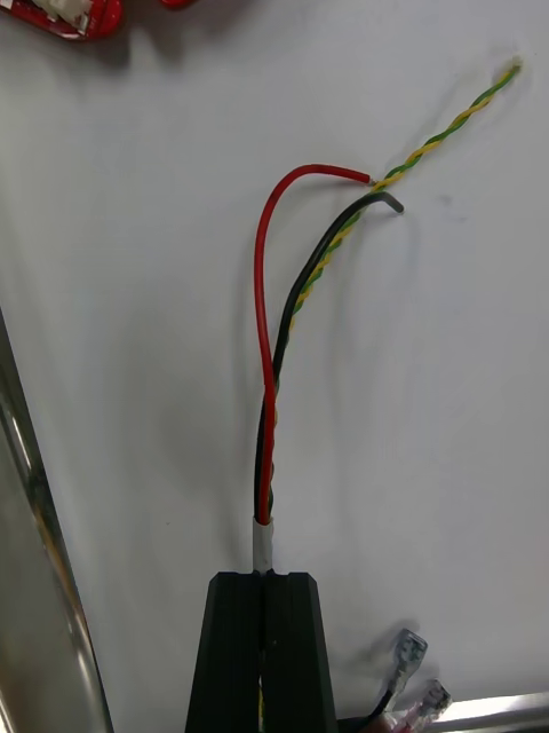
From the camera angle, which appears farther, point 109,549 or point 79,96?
point 109,549

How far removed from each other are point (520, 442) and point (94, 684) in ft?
0.480

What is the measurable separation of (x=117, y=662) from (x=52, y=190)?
13.8cm

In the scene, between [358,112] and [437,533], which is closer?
[358,112]

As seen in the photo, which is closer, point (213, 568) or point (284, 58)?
point (284, 58)

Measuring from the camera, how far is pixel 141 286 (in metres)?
0.113

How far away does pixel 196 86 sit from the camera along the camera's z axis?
0.335 ft

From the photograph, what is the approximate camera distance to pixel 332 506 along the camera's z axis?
12.9 centimetres

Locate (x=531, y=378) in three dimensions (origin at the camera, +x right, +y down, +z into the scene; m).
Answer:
(0.072, 0.003, 0.121)

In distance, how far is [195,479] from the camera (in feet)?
0.412

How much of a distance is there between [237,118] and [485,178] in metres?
0.061

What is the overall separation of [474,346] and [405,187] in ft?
0.147

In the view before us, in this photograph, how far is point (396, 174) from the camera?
108mm

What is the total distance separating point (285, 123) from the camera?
104 mm

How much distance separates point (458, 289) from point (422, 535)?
0.234 ft

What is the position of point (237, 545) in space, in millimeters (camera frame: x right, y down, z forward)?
(-8, 52, 131)

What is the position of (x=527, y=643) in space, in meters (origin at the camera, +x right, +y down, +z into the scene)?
(0.084, 0.088, 0.142)

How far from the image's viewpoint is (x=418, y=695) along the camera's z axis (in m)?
0.146

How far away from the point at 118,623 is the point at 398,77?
0.547 ft

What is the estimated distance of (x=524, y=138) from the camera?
10.6 cm

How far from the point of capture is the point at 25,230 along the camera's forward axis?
0.357 ft
